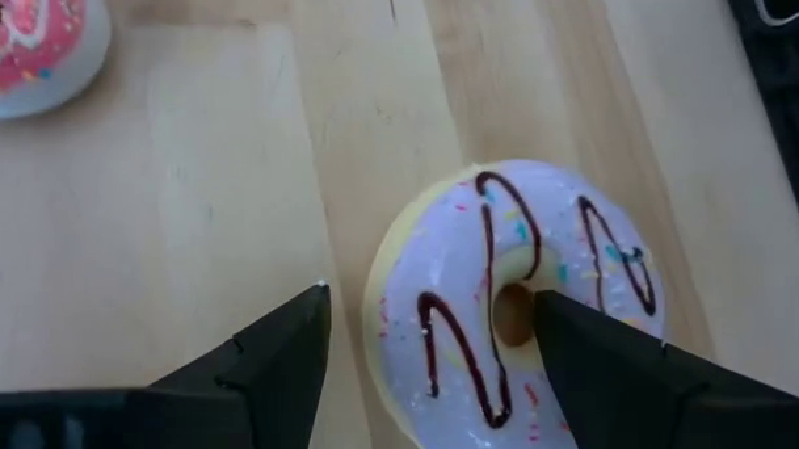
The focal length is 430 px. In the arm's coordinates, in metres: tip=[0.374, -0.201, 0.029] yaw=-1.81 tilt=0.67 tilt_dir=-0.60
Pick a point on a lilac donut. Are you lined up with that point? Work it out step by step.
Lilac donut: at (521, 301)
Going straight down, the gripper lands at: (439, 306)
Gap right in the picture ≈ 0.018 m
Gap up in the picture ≈ 0.001 m
Picture right, in the arm's axes = (cos(yaw), sin(yaw)) = (cos(-1.81), sin(-1.81)) = (-0.237, -0.972)
Picture up, in the arm's axes = (-sin(yaw), cos(yaw)) = (0.972, -0.237)
Move = gap right × picture right + gap up × picture up = 0.018 × (-0.237, -0.972) + 0.001 × (0.972, -0.237) = (-0.003, -0.018) m
Target = tip + move = (0.374, -0.201) + (-0.003, -0.018) = (0.371, -0.219) m
Length of the move = √((-0.003)² + (-0.018)²) = 0.018 m
Lined up (within 0.02 m)? 0.018 < 0.02, so yes
